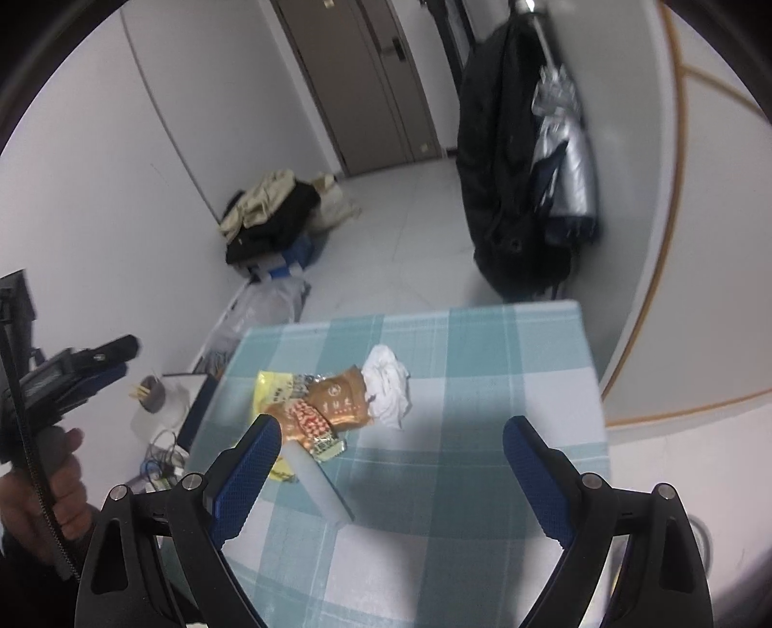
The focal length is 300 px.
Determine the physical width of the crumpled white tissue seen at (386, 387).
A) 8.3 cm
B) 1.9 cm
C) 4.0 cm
C
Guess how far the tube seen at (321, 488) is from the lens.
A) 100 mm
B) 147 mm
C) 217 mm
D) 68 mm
C
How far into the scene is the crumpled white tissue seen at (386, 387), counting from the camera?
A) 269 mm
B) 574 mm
A
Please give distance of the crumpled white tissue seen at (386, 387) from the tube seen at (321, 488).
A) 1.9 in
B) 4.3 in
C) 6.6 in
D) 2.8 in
B
